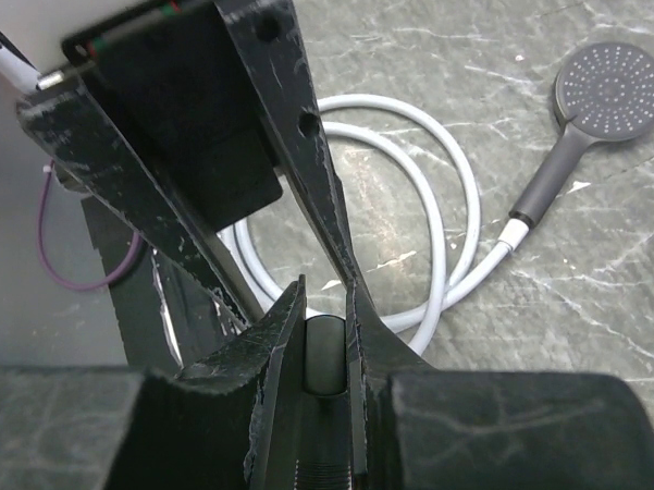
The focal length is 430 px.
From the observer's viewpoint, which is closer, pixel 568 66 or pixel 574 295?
pixel 574 295

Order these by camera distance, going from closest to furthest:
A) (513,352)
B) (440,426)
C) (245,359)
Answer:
1. (440,426)
2. (245,359)
3. (513,352)

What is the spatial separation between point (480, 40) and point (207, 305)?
0.462 metres

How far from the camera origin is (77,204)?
513mm

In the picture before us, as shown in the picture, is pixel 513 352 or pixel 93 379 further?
pixel 513 352

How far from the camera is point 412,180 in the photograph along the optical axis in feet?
1.611

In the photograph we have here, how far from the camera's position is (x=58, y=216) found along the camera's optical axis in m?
0.512

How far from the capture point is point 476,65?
52.0 centimetres

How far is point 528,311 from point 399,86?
0.995 ft

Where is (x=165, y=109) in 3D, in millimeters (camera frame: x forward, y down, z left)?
(149, -47, 56)

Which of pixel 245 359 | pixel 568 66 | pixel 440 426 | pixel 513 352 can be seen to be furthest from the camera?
pixel 568 66

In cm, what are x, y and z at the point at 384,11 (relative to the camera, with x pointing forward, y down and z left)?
(54.8, -30.5, -7.5)

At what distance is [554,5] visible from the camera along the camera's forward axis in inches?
20.93

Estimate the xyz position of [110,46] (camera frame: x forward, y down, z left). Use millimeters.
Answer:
(126, -58, 64)

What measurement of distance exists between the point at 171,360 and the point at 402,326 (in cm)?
24.7

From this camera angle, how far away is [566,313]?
44.3 cm

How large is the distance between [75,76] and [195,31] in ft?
0.123

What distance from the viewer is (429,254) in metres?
0.470

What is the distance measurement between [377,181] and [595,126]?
0.251 metres

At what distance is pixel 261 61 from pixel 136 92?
4.2 cm

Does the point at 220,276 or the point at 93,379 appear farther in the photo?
the point at 220,276

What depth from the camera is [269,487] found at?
77 millimetres

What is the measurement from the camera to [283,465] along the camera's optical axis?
8.6 centimetres
